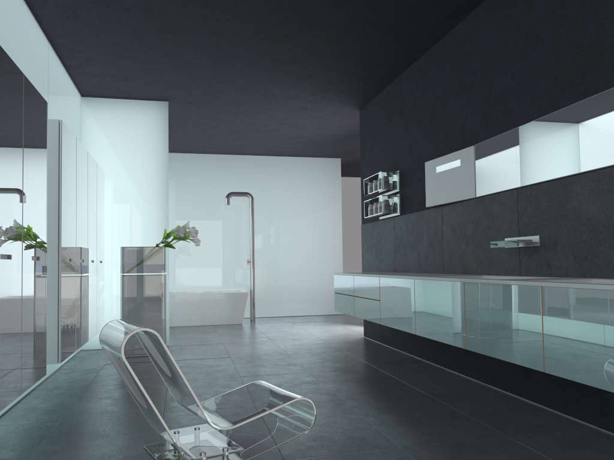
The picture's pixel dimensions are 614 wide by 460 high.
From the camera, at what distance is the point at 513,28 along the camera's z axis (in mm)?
4791

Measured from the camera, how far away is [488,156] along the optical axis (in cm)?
512

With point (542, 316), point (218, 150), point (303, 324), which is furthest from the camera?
point (218, 150)

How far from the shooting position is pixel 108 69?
692 cm

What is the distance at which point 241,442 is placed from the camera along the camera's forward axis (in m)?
3.53

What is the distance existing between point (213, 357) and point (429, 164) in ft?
12.1

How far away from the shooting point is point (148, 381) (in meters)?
5.62

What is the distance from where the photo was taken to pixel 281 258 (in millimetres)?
12432

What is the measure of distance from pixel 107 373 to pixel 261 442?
330 centimetres

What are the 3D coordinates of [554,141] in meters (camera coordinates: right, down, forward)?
(1.96, -0.79, 4.21)

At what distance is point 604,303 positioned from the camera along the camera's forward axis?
9.21 ft

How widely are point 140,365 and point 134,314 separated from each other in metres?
0.88

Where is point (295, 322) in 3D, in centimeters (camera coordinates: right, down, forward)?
(-23, 170, 1114)

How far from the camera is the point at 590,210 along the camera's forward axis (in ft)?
12.7

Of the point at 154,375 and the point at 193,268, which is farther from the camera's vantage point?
the point at 193,268

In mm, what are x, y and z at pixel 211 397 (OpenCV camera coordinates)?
(-879, 1443, 4917)

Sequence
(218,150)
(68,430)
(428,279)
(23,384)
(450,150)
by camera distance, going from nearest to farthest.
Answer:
(23,384) < (68,430) < (428,279) < (450,150) < (218,150)

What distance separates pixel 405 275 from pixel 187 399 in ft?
9.21

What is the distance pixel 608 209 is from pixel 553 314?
104 cm

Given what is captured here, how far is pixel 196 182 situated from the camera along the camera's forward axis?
1206 centimetres

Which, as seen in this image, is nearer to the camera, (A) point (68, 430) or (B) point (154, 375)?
(A) point (68, 430)

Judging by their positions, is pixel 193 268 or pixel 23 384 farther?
pixel 193 268

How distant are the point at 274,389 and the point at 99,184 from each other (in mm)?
4501
